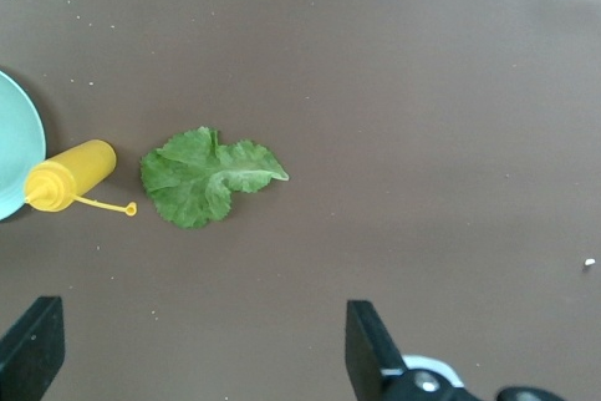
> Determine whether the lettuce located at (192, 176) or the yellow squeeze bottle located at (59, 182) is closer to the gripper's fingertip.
yellow squeeze bottle
